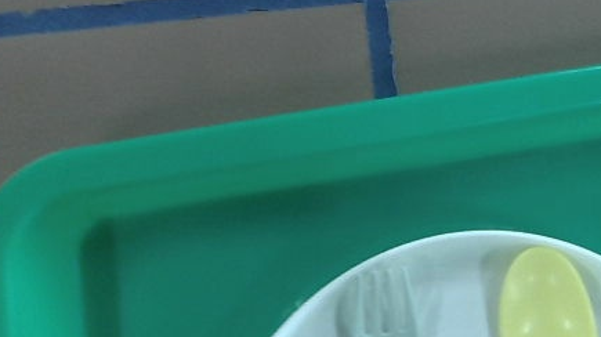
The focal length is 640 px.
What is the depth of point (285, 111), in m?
0.250
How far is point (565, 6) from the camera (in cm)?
26.4
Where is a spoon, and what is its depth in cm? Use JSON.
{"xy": [546, 314], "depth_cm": 22.5}
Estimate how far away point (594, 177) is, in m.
0.252
